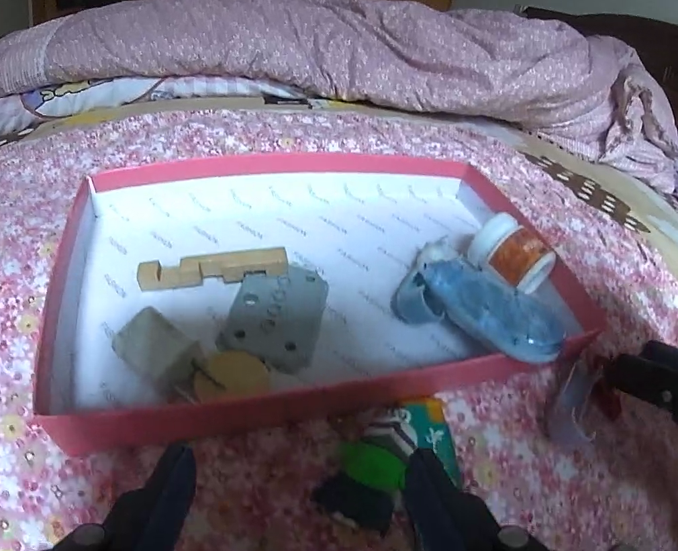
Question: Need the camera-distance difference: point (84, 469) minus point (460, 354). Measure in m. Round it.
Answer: approx. -0.08 m

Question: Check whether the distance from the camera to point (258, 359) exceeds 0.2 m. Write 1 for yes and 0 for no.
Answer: 0

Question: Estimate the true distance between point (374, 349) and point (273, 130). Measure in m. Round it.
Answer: approx. 0.32 m

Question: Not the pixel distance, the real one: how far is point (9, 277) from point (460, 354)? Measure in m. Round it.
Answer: approx. 0.26 m

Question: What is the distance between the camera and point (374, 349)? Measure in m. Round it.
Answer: approx. 0.19 m

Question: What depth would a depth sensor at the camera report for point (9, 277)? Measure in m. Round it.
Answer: approx. 0.19 m

